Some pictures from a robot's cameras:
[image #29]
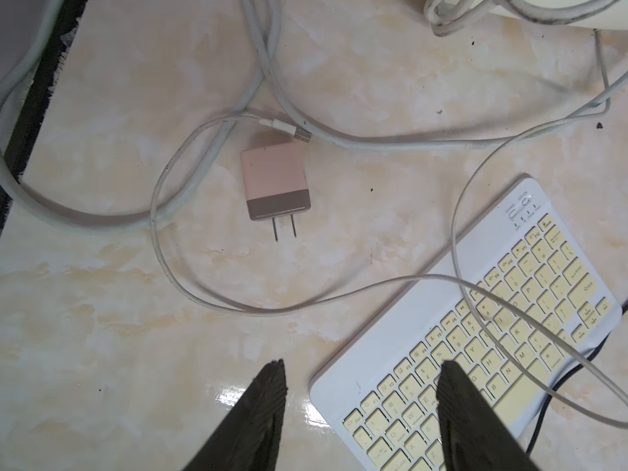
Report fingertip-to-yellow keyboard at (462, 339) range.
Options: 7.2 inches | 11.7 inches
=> 7.2 inches
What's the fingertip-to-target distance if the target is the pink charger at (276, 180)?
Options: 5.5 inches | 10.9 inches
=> 5.5 inches
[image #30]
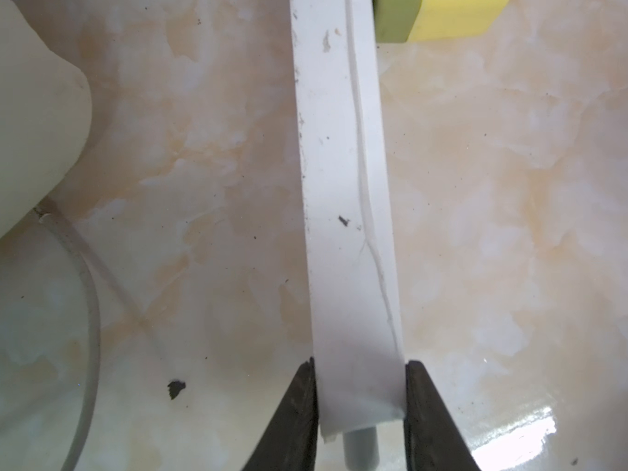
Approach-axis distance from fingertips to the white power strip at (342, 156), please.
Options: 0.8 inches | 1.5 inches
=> 0.8 inches
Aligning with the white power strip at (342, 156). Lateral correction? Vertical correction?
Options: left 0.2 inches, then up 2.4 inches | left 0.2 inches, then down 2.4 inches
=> left 0.2 inches, then up 2.4 inches
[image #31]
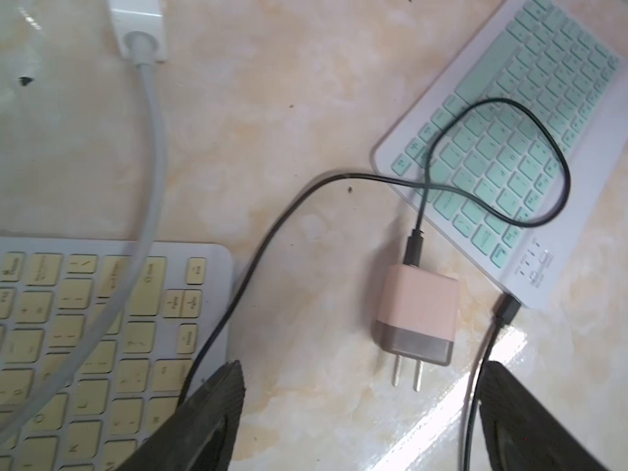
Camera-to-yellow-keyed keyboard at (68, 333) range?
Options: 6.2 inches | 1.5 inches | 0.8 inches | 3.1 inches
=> 6.2 inches
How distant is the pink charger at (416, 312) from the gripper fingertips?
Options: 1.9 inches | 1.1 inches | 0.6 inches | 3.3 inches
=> 3.3 inches
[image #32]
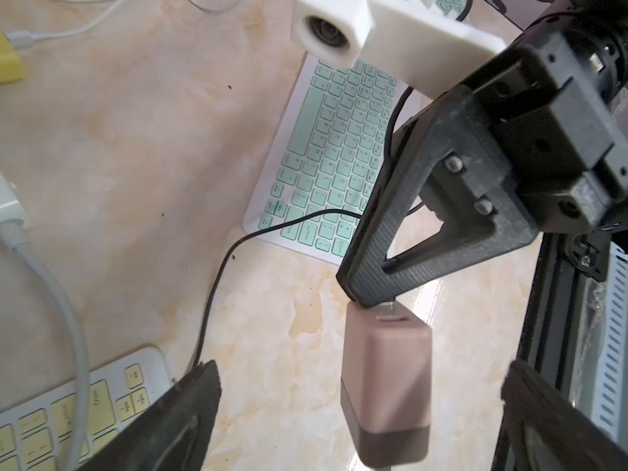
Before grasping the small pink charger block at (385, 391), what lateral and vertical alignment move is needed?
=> Right 0.4 inches, then down 0.5 inches.
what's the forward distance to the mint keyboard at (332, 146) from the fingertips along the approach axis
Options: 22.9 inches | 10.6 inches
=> 10.6 inches
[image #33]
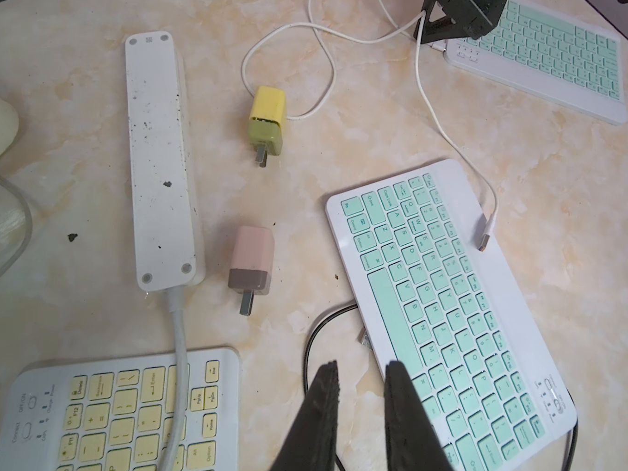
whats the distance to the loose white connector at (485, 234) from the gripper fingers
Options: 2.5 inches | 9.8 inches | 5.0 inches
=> 9.8 inches
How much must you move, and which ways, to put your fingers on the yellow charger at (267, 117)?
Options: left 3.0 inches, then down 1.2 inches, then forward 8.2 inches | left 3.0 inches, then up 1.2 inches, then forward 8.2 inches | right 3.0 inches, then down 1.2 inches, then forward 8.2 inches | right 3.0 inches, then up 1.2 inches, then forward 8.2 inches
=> left 3.0 inches, then up 1.2 inches, then forward 8.2 inches
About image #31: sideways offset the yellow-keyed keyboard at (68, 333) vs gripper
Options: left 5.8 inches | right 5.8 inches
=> left 5.8 inches
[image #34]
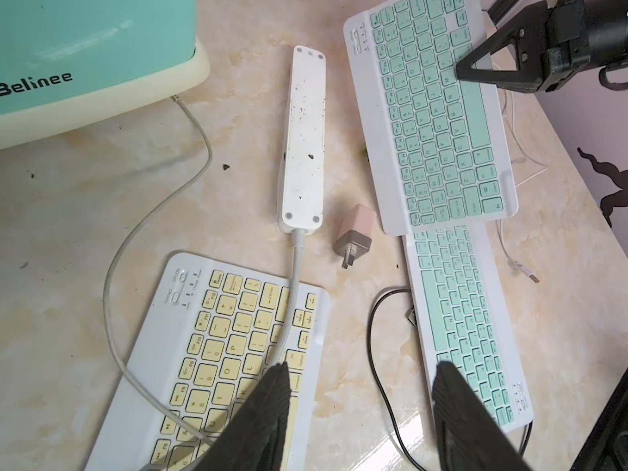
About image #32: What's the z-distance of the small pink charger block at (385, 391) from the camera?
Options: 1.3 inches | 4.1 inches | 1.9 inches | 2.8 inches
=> 4.1 inches
